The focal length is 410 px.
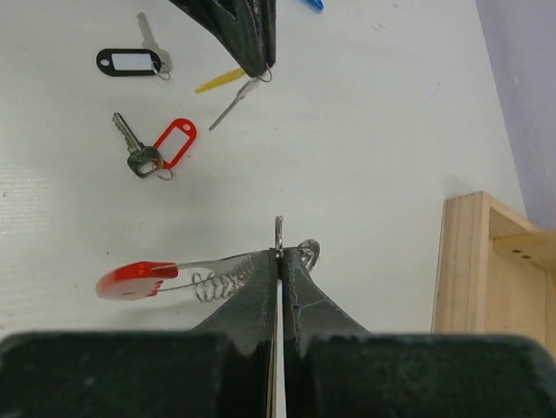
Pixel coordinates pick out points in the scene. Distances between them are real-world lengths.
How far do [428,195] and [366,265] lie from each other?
135 millimetres

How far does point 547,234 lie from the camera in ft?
1.495

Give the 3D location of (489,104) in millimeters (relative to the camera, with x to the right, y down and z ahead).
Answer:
(312, -154, 587)

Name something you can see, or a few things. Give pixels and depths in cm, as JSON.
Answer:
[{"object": "red-tagged key", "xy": [168, 147], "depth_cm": 31.6}, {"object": "yellow tag", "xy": [220, 78], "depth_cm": 35.5}, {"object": "black-tagged key", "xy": [129, 62], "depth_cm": 31.5}]

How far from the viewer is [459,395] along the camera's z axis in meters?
0.031

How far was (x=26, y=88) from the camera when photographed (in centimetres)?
27.6

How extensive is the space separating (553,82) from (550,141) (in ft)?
0.276

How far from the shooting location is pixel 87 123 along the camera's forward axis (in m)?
0.291

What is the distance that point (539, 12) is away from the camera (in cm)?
58.1

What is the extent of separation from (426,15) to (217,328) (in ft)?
1.947

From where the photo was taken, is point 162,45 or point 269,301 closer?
point 269,301

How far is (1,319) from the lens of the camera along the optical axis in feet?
0.794

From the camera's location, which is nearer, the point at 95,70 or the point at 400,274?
the point at 95,70

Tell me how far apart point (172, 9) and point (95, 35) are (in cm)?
7.3

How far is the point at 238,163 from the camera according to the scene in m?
0.348

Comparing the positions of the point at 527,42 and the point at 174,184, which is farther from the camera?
the point at 527,42

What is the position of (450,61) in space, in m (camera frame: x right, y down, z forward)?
(0.242, -0.206, 0.558)

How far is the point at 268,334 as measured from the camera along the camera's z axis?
0.077 metres
